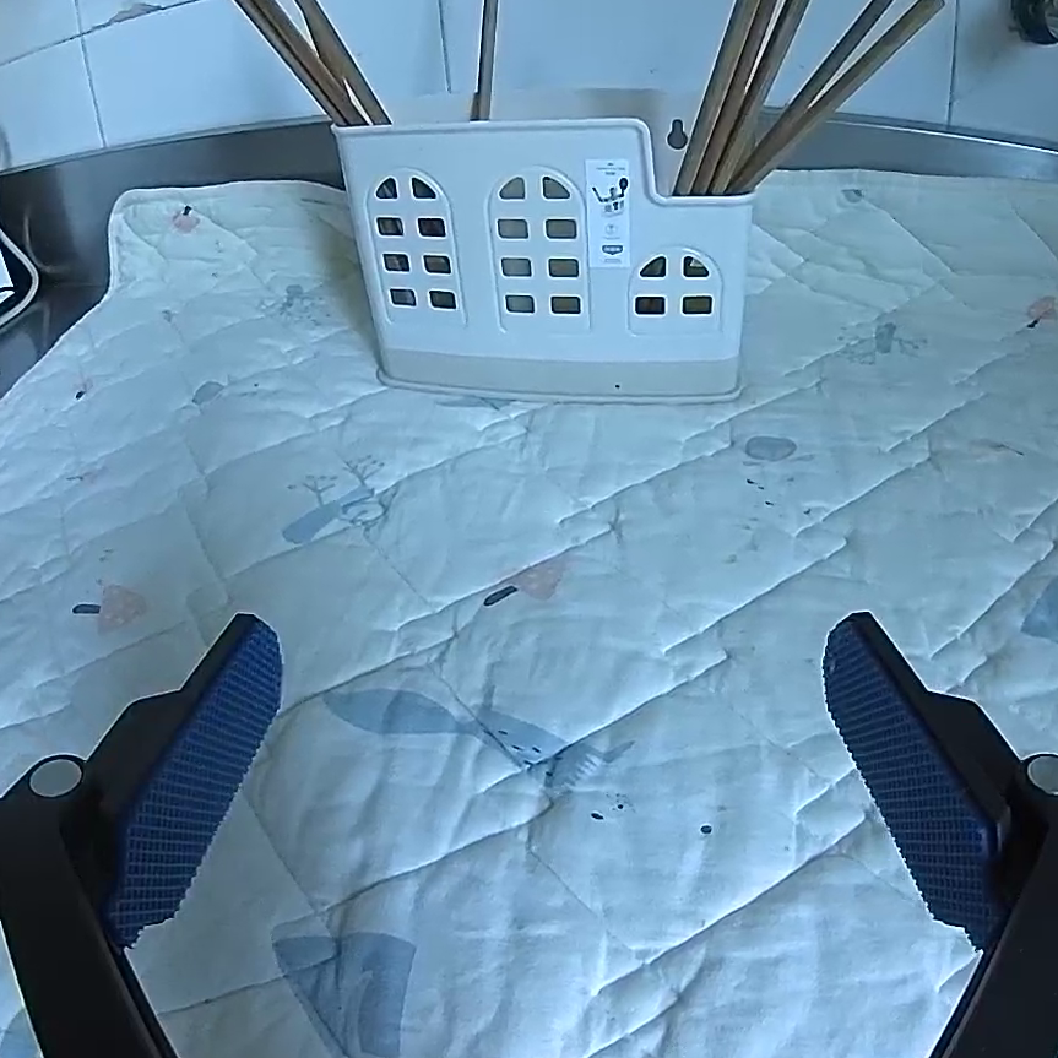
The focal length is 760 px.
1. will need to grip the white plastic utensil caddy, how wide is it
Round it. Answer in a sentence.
The estimated width of the white plastic utensil caddy is 19 cm.
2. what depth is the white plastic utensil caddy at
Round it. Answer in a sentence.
The white plastic utensil caddy lies at roughly 34 cm from the camera.
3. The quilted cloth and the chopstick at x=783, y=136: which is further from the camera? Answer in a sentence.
Seen from the camera, of the quilted cloth and the chopstick at x=783, y=136 the further one is the chopstick.
